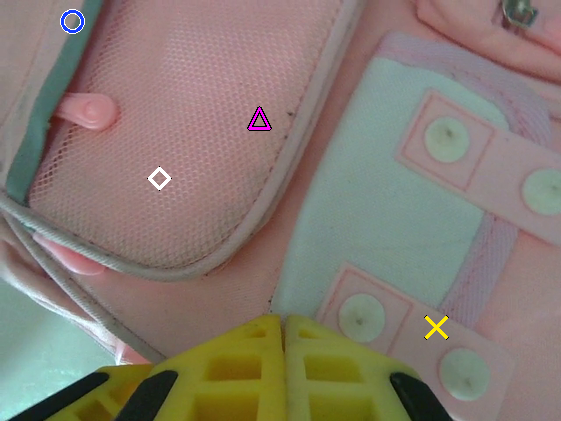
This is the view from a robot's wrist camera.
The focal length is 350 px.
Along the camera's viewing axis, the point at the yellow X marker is 9.5 centimeters out.
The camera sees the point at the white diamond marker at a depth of 10.2 centimeters.
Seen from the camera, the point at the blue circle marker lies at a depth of 10.2 centimeters.
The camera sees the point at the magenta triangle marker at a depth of 10.0 centimeters.
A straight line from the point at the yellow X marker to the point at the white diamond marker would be 9.0 centimeters long.
